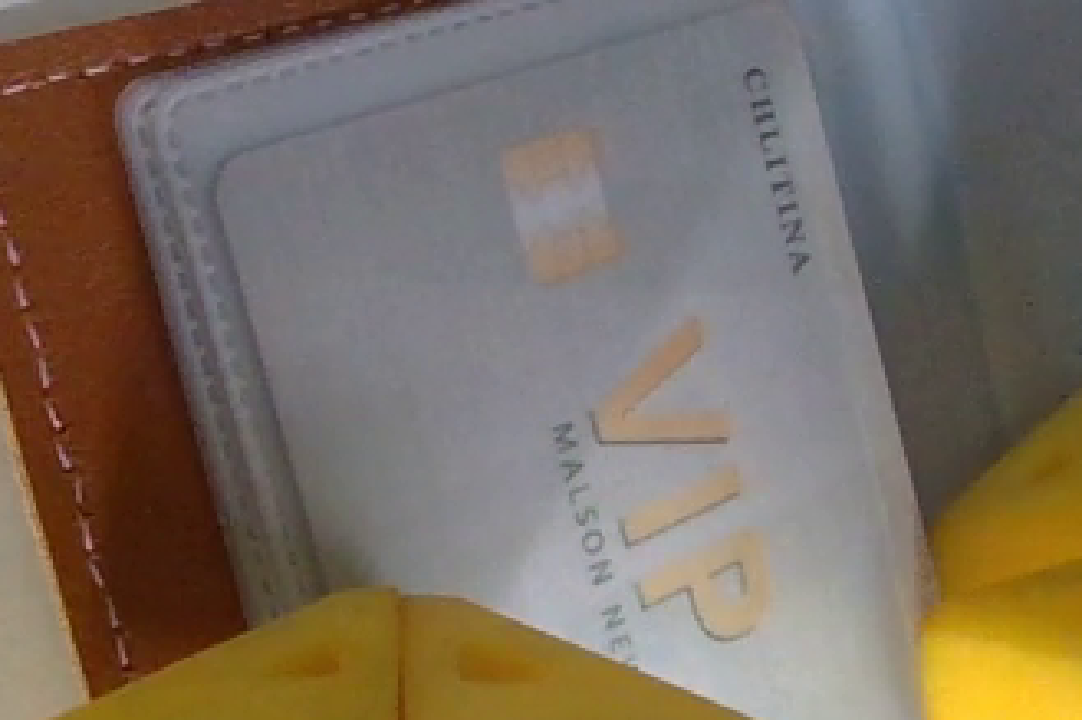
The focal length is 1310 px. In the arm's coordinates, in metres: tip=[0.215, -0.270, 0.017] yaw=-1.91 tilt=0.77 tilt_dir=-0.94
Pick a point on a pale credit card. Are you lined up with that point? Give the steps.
Pale credit card: at (554, 297)
Spot straight below the gripper: (319, 638)
Error right in the image ≈ 0.013 m
Error up in the image ≈ 0.026 m
Image right, in the arm's axes = (cos(yaw), sin(yaw)) = (cos(-1.91), sin(-1.91)) = (-0.333, -0.943)
Image up, in the arm's axes = (-sin(yaw), cos(yaw)) = (0.943, -0.333)
Move = error right × image right + error up × image up = 0.013 × (-0.333, -0.943) + 0.026 × (0.943, -0.333) = (0.020, -0.021) m
New position = tip + move = (0.215, -0.270) + (0.020, -0.021) = (0.235, -0.291) m
Distance to move = √(0.020² + (-0.021)²) = 0.029 m
Lined up (within 0.02 m)? 0.029 ≥ 0.02, so no
